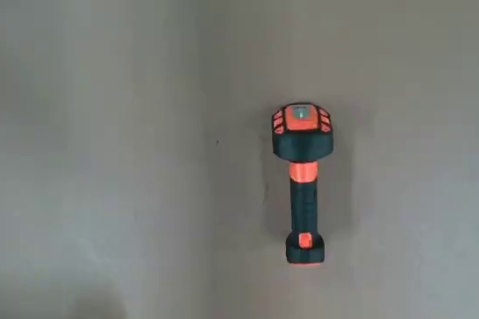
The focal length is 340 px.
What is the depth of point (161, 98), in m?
0.441
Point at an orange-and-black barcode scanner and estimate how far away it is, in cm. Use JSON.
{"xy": [303, 130], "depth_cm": 36.7}
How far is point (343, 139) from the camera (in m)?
0.441
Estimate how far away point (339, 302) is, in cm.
48.5
